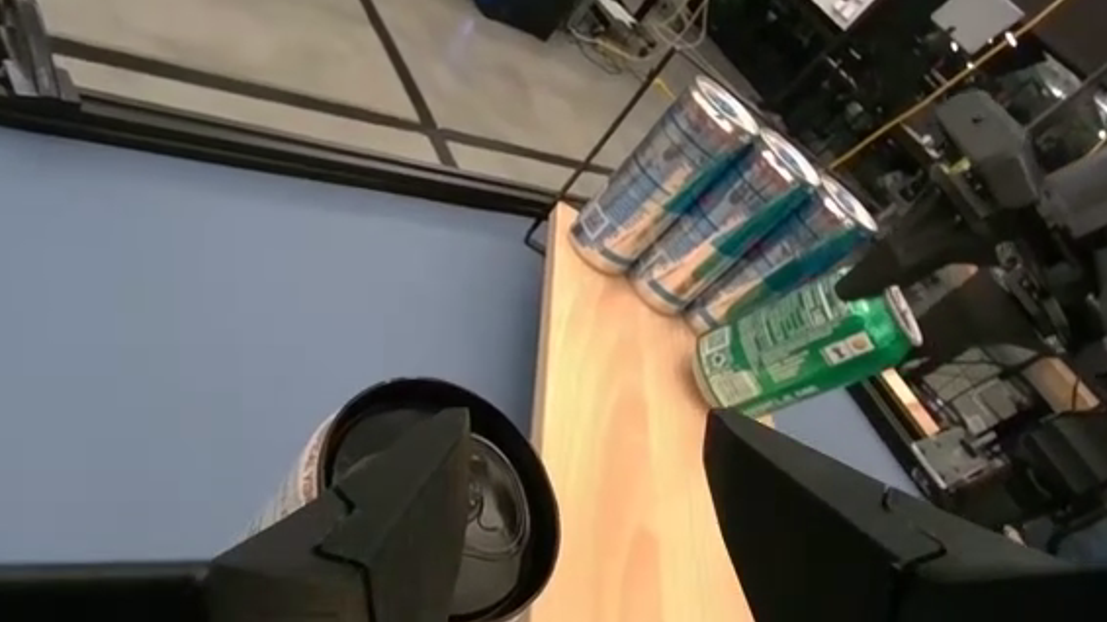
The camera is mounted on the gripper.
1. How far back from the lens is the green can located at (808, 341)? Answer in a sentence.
The depth is 36.2 cm.
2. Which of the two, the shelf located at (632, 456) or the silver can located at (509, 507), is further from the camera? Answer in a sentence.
It's the shelf.
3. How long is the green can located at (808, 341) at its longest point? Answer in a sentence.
It's about 13.0 cm long.
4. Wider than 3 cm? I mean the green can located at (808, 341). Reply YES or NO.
YES
